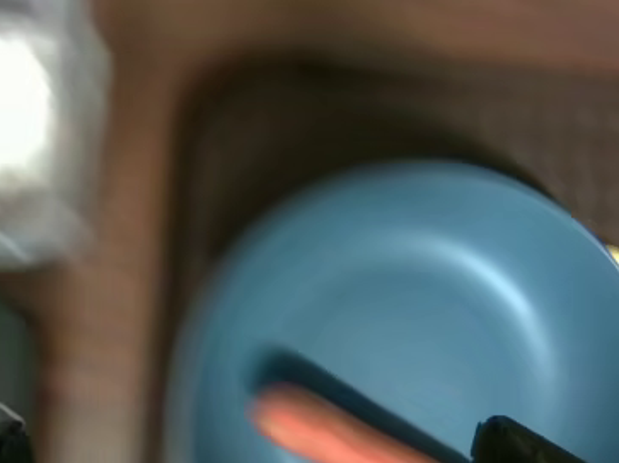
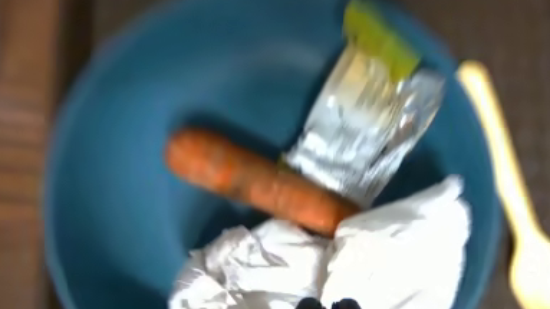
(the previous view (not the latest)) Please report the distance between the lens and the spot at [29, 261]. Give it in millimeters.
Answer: Roughly 247 millimeters from the viewpoint.
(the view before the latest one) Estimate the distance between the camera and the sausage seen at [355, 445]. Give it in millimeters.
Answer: That's 249 millimeters.
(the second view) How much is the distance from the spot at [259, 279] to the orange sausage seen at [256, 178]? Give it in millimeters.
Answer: Close to 49 millimeters.
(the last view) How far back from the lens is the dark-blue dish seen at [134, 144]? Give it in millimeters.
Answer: Its depth is about 237 millimeters.
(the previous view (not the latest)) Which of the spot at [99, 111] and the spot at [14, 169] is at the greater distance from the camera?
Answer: It would be the spot at [99, 111].
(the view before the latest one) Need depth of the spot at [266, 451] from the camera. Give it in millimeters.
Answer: 251 millimeters from the camera.
